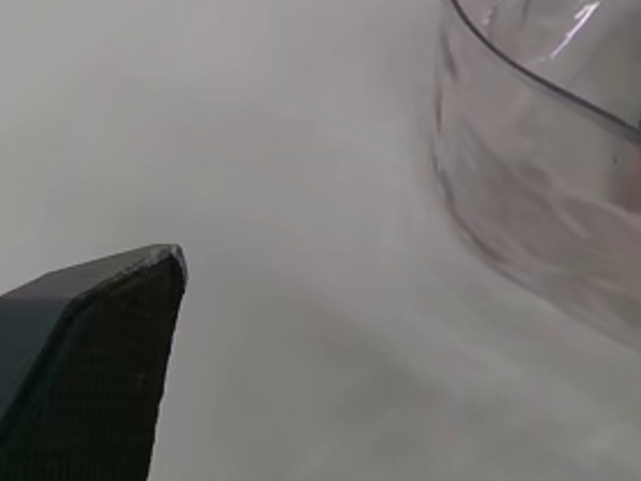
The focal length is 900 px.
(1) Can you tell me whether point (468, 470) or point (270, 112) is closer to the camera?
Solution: point (468, 470)
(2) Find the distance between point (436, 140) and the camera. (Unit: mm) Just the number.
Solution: 231
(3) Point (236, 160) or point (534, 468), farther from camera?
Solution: point (236, 160)
